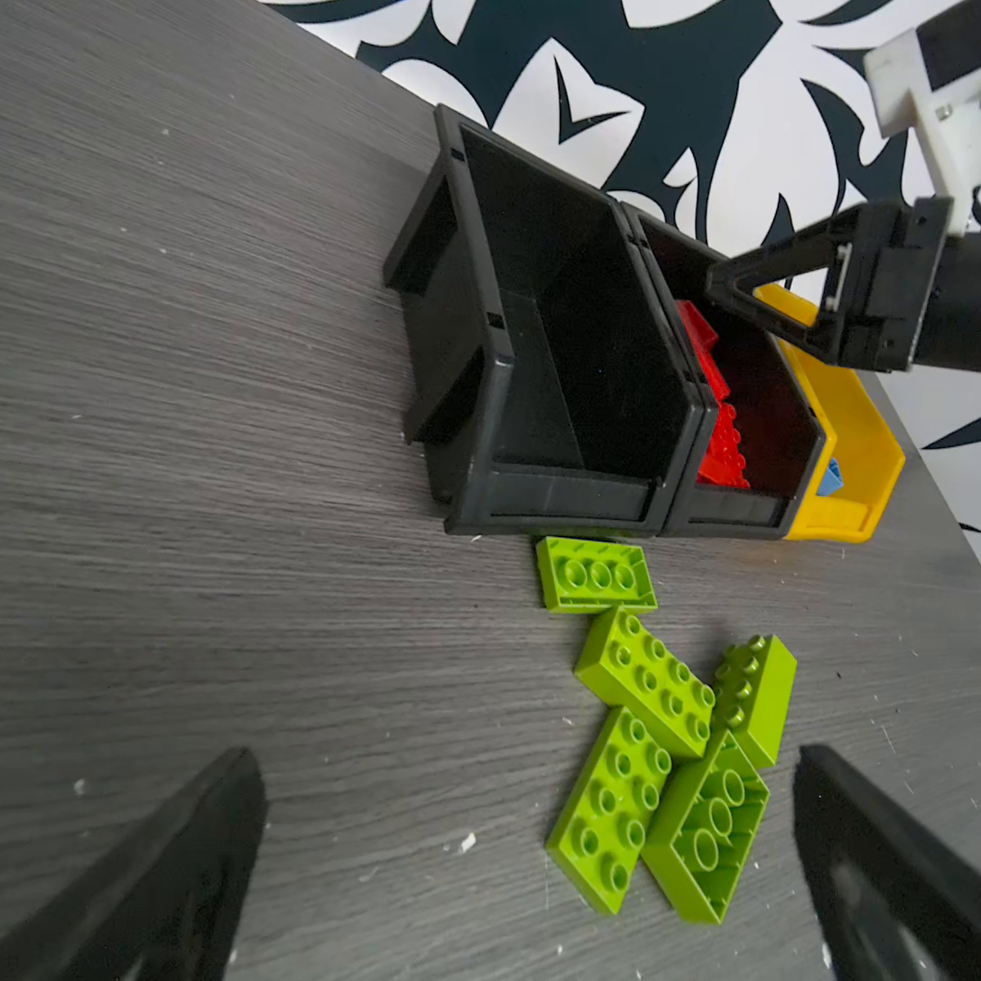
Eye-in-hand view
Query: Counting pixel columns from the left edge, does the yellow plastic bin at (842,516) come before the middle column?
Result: no
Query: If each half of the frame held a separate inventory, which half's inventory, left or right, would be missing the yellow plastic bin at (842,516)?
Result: left
